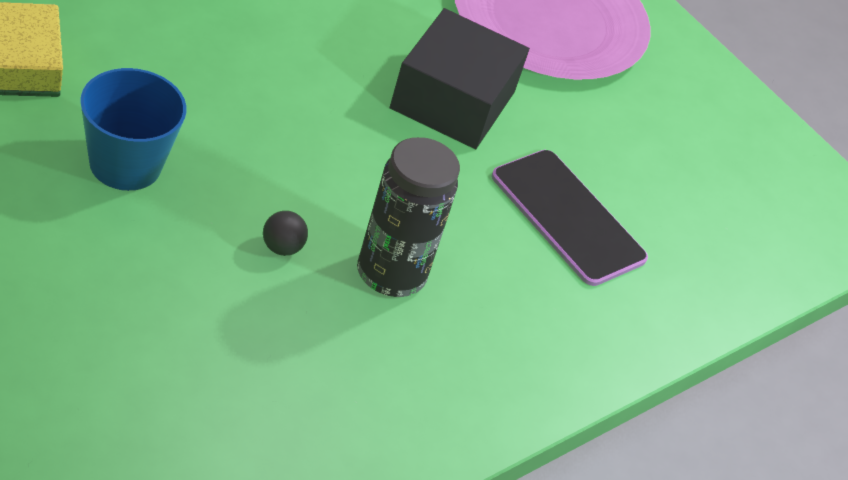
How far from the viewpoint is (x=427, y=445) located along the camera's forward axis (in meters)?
1.500

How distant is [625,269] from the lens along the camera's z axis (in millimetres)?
1677

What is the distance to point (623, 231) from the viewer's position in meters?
1.708

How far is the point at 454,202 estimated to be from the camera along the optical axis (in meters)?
1.698

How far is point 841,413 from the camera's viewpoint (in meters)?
2.471

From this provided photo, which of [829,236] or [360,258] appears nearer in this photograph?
[360,258]

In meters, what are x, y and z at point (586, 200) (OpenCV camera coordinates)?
(0.154, -0.037, 1.726)

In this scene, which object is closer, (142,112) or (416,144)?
(416,144)

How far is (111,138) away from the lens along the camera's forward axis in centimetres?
155.6

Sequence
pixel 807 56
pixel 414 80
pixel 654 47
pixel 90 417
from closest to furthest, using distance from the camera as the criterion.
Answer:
pixel 90 417, pixel 414 80, pixel 654 47, pixel 807 56

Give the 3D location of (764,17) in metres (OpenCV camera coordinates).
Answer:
(0.568, -0.371, 3.036)

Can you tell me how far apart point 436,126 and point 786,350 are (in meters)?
0.954

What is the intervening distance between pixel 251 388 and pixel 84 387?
0.136m

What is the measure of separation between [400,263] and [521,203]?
0.189 metres

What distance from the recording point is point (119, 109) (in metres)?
1.634

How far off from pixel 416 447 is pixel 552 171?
1.198ft

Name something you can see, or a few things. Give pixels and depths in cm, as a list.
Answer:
- box (459,78): 172.3 cm
- jar (408,216): 152.1 cm

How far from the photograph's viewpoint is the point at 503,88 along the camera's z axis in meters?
1.734
